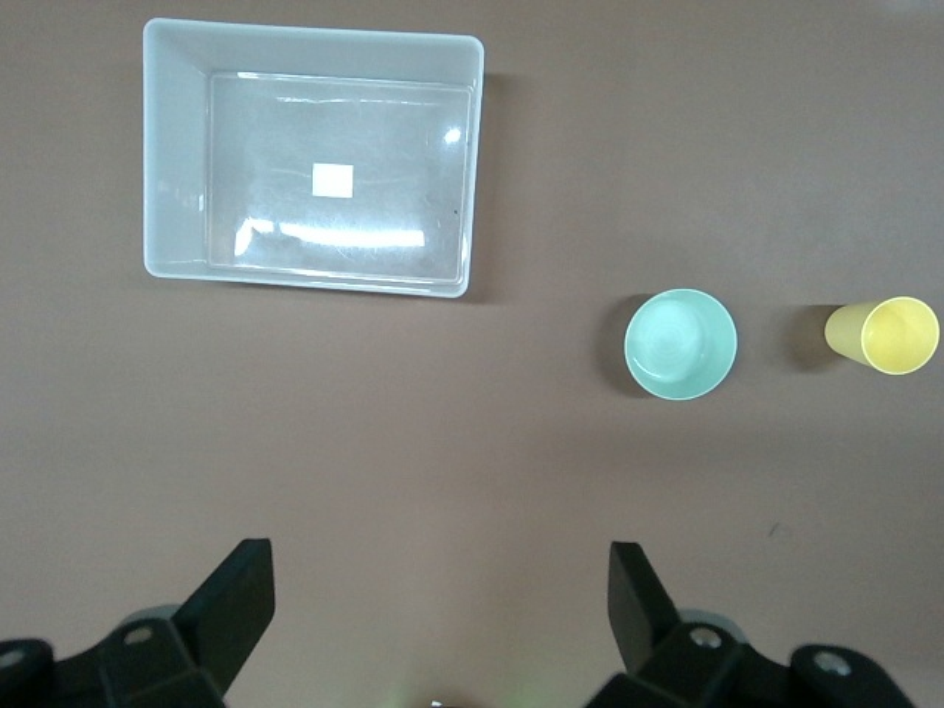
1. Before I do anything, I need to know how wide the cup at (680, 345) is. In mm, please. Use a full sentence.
The estimated width of the cup at (680, 345) is 119mm.
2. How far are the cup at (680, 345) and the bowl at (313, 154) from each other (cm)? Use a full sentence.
Going straight from the cup at (680, 345) to the bowl at (313, 154) covers 46.1cm.
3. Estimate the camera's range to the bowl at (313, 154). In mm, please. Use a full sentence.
The depth of the bowl at (313, 154) is 629mm.
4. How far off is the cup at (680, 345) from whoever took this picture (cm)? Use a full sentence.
From the viewpoint of this photo, the cup at (680, 345) is 64.2cm away.
